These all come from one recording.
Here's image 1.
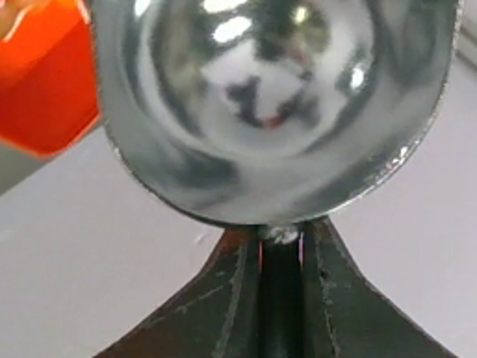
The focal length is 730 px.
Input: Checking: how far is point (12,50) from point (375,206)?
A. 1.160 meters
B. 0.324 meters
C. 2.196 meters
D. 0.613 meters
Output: B
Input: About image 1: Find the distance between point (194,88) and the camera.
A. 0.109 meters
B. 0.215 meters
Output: A
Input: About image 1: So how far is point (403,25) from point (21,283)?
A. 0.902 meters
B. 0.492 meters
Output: B
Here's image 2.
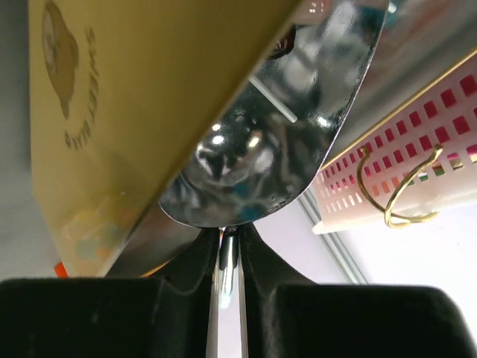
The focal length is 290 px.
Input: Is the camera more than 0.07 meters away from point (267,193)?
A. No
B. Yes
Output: B
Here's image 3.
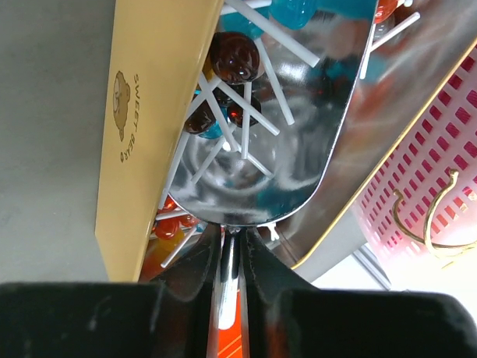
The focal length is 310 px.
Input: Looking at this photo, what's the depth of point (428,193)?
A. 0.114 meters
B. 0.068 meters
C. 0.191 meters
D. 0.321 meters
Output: C
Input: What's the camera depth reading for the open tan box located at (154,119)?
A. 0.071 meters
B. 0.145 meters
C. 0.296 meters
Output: A
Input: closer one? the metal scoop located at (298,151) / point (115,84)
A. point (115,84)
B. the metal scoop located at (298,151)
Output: A
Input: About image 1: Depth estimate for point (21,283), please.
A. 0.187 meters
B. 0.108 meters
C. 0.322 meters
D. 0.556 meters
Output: D
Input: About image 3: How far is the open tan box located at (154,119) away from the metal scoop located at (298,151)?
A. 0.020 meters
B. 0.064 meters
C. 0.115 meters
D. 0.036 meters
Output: B
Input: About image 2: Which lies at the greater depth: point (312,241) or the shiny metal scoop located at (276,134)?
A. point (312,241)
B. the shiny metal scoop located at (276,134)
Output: A
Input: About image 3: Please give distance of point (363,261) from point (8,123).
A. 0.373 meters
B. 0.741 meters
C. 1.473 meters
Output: B
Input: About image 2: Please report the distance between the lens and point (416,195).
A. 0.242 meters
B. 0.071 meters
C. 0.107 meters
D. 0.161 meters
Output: D
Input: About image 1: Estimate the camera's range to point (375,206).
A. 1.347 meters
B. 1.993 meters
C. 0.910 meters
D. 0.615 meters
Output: D
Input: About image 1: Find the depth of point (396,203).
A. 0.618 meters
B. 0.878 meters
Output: A
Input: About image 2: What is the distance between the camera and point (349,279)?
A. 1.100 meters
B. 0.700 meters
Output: B
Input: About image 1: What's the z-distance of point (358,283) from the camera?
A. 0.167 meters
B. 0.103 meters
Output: B
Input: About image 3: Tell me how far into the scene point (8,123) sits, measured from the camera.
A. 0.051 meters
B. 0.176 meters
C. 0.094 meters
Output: C
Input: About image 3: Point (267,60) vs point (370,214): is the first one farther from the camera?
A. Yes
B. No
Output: B
